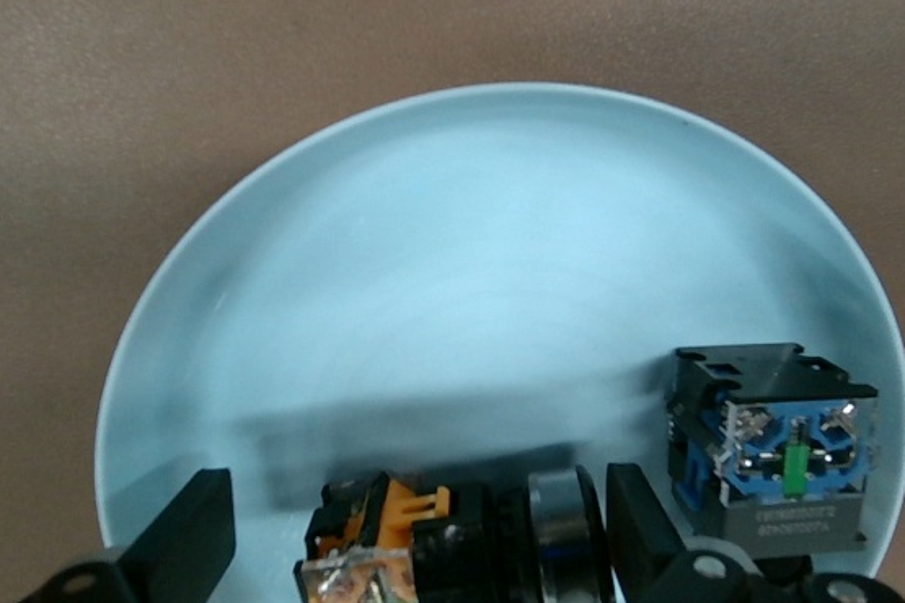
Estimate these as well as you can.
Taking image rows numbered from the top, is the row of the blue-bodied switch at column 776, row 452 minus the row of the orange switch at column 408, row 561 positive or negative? negative
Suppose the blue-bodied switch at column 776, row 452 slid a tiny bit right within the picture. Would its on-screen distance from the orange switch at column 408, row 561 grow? yes
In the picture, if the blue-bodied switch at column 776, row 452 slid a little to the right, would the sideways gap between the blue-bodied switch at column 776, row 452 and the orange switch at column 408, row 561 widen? yes
